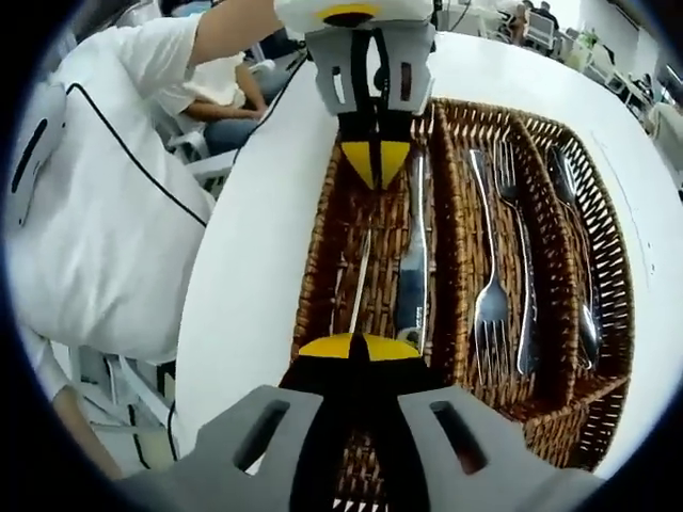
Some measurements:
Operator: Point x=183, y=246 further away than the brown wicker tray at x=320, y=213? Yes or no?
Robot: Yes.
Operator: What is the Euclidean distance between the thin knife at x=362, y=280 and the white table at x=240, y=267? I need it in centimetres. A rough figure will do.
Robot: The thin knife at x=362, y=280 and the white table at x=240, y=267 are 11 centimetres apart.
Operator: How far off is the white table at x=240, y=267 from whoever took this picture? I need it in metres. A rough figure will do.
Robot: The depth of the white table at x=240, y=267 is 0.19 metres.
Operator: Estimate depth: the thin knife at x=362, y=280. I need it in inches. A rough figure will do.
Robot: Measured from the camera, the thin knife at x=362, y=280 is 6 inches away.
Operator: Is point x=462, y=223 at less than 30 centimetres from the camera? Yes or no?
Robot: Yes.
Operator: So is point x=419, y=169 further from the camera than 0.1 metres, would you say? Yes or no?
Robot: Yes.
